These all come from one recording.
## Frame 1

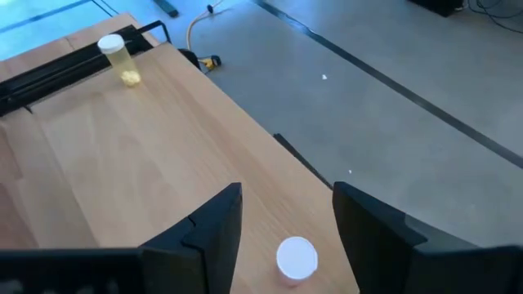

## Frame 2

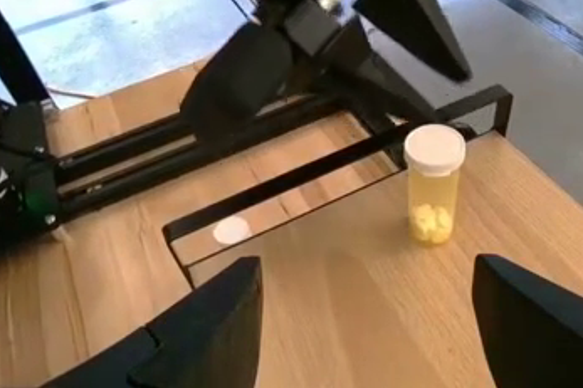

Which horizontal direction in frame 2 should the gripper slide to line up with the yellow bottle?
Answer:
Right.
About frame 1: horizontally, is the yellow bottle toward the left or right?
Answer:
Left.
